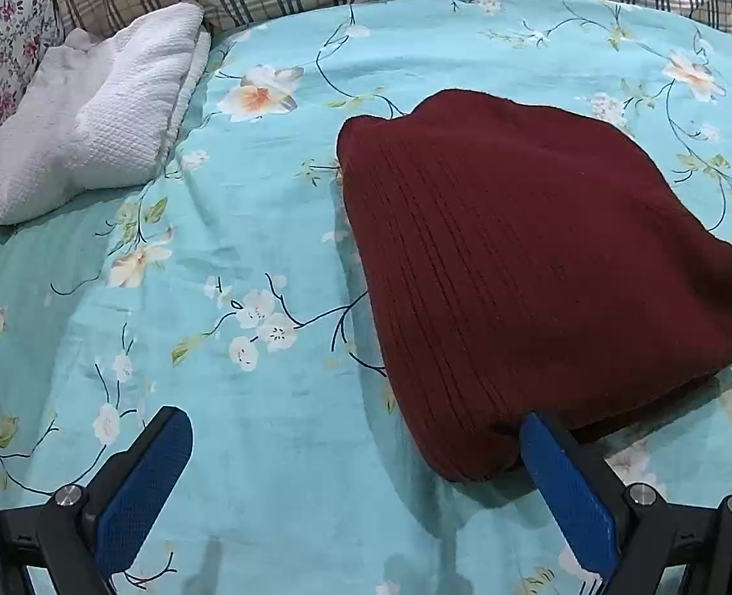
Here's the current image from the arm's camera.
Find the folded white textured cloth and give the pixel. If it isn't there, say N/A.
(x=99, y=119)
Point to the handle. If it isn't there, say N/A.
N/A
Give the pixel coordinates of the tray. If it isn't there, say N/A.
N/A
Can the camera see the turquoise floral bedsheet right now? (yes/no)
Yes.
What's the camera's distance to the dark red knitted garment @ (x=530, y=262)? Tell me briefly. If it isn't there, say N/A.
16.5 cm or so.
